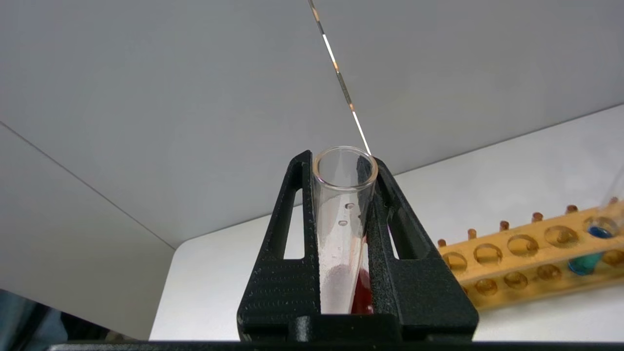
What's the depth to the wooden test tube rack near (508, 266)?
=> 26.2 centimeters
